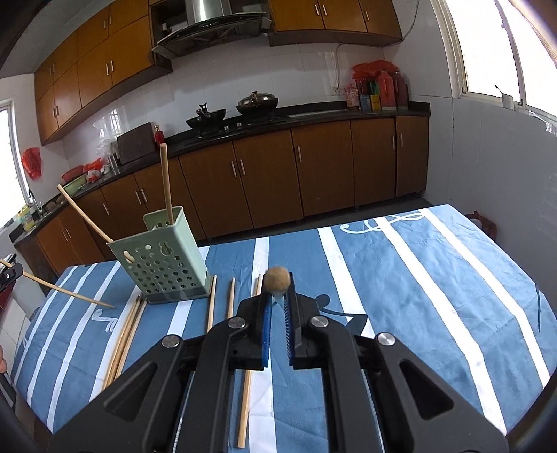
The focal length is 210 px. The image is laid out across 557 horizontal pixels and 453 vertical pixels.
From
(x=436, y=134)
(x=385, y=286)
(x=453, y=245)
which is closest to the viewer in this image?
(x=385, y=286)

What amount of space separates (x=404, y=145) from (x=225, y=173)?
1.312m

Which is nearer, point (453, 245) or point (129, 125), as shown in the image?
point (453, 245)

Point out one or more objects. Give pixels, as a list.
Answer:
- chopstick (277, 279)

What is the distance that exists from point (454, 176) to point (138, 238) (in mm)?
1781

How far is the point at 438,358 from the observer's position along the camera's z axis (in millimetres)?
160

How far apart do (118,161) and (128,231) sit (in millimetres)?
767

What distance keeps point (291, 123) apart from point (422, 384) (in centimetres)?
135.2

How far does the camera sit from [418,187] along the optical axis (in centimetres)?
152.3

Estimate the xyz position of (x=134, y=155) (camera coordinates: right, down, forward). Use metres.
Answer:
(-1.313, -0.642, 1.567)

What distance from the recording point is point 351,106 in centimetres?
157.4

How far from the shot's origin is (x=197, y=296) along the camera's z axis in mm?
318

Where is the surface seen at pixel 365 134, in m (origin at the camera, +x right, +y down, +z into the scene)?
(0.585, -0.621, 1.276)

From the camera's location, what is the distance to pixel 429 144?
52.45 inches

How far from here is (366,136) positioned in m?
1.284

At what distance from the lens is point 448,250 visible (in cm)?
30.2

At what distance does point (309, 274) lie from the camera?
0.332m

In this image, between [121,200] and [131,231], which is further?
[131,231]
